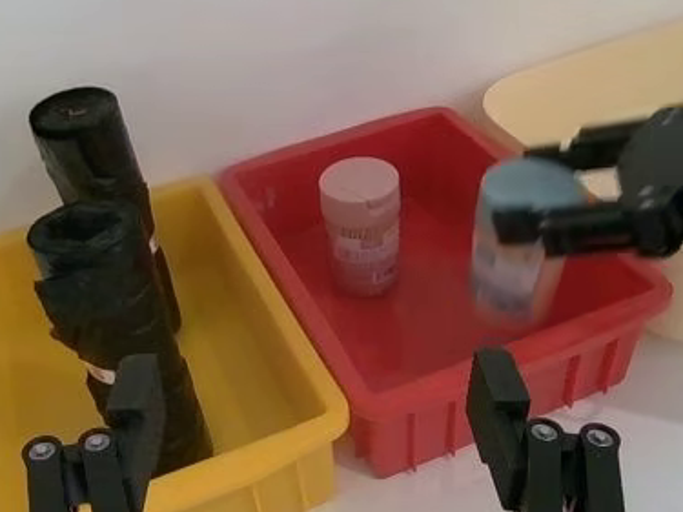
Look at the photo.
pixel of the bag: (117, 323)
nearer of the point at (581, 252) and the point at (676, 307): point at (581, 252)
